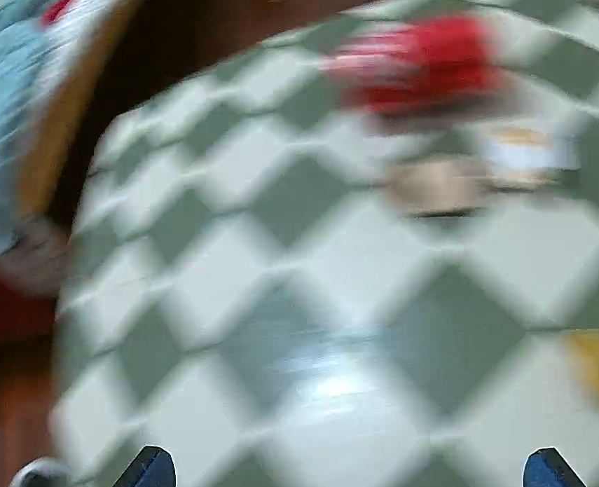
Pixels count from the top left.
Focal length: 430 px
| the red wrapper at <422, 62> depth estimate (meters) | 0.266 |
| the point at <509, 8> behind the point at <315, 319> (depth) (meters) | 0.080 |
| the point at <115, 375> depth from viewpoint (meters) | 0.316 |
